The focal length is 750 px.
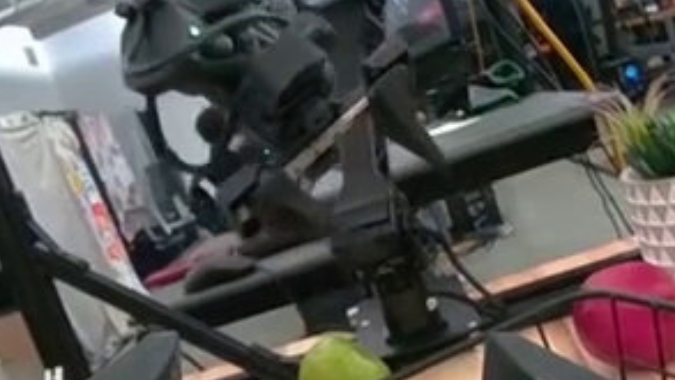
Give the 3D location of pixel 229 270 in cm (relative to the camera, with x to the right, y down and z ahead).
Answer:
(-17.4, 12.9, 117.0)

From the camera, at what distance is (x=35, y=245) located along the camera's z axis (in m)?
0.758

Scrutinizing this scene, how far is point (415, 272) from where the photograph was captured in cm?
75.4

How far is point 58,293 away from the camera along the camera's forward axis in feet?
2.561

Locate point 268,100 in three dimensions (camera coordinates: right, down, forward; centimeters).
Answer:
(-5.0, -6.3, 52.8)

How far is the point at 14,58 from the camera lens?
4.642m

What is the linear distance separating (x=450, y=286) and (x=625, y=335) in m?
0.282

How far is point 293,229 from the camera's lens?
22.40 inches

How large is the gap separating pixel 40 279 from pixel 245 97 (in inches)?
14.48

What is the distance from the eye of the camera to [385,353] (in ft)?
2.431

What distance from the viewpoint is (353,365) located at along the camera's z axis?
0.637 meters

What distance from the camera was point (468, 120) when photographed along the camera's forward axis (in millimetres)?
1355

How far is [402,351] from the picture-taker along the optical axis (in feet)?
2.426

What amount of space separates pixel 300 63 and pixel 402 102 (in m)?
0.083

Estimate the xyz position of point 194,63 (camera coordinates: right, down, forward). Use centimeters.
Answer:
(-10.1, -8.8, 52.0)
